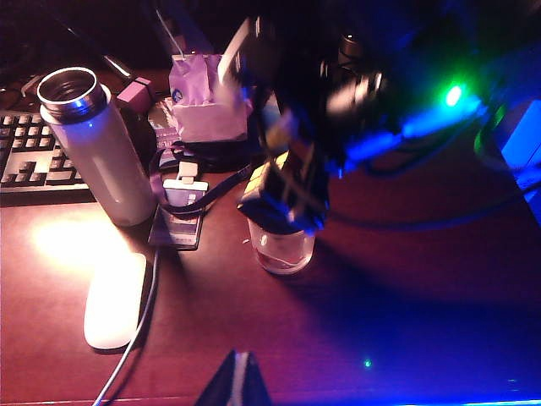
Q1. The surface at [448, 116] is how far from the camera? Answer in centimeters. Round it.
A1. Roughly 23 cm.

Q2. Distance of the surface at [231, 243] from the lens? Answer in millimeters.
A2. Estimated at 491 mm.

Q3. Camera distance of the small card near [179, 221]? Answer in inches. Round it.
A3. About 20 in from the camera.

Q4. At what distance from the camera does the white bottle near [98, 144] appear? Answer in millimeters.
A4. Its depth is about 392 mm.

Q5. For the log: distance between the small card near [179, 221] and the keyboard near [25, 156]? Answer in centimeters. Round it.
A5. It's about 25 cm.

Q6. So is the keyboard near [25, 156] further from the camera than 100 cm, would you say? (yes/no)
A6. no

